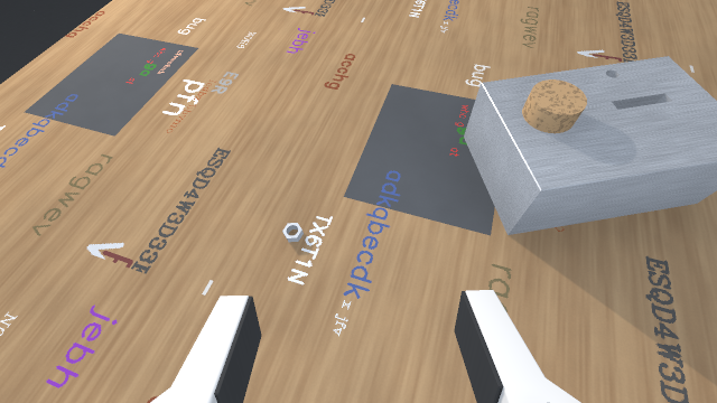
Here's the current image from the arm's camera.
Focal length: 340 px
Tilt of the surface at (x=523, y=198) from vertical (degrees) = 0
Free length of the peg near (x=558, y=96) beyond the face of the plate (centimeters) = 1.2
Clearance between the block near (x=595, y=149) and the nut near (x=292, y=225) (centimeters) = 11.3
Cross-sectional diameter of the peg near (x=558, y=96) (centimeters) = 2.6
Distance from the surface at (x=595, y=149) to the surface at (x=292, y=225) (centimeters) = 15.9
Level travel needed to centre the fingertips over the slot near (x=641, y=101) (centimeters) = 18.5
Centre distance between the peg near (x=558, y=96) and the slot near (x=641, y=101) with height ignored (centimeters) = 5.2
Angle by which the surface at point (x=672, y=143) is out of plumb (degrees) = 90
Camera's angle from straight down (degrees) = 32
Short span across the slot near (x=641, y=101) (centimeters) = 0.6
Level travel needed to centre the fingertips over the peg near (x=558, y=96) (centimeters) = 14.1
